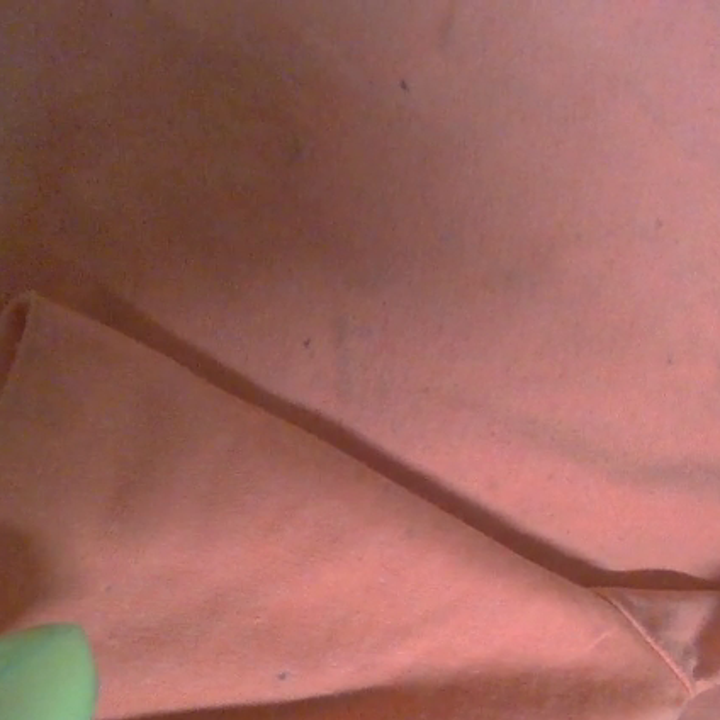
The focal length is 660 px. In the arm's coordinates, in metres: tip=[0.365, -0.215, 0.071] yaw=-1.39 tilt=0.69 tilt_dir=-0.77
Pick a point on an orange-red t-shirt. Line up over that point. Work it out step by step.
Orange-red t-shirt: at (454, 255)
Spot straight below the gripper: (286, 563)
Gap right in the picture: about 0.045 m
Gap up in the picture: about 0.066 m
Picture right, in the arm's axes = (cos(yaw), sin(yaw)) = (cos(-1.39), sin(-1.39)) = (0.180, -0.984)
Picture up, in the arm's axes = (-sin(yaw), cos(yaw)) = (0.984, 0.180)
Move = gap right * picture right + gap up * picture up = 0.045 * (0.180, -0.984) + 0.066 * (0.984, 0.180) = (0.073, -0.032) m
Target = tip + move = (0.365, -0.215) + (0.073, -0.032) = (0.438, -0.247) m
Distance to move = sqrt(0.073^2 + (-0.032)^2) = 0.080 m
Lined up to begin with (within 0.02 m)? 0.080 >= 0.02, so no
